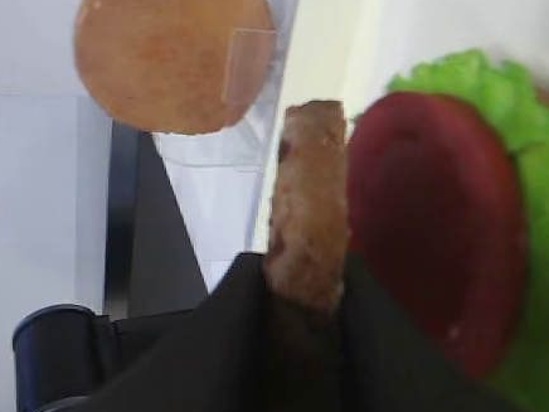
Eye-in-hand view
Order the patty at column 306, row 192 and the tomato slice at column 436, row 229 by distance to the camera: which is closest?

The patty.

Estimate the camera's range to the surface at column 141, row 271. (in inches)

34.0 inches.

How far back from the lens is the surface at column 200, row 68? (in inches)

11.9 inches.

